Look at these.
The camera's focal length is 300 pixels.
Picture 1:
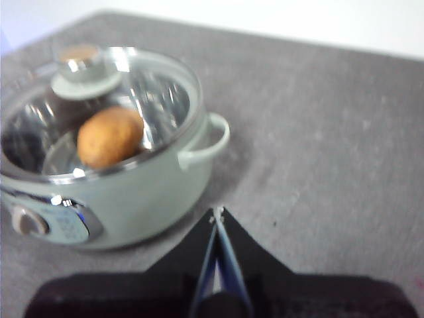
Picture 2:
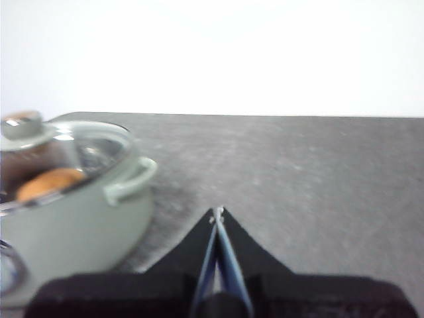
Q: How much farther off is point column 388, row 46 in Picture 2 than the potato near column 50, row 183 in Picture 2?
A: 26.3 centimeters
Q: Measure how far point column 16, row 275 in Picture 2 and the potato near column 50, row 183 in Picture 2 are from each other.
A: 12.5 centimeters
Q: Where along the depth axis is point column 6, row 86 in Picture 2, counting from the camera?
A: 110.2 centimeters
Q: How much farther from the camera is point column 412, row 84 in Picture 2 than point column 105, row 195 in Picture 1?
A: 39.1 centimeters
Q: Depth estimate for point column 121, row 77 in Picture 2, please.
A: 92.4 centimeters
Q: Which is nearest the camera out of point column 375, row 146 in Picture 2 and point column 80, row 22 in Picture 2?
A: point column 375, row 146 in Picture 2
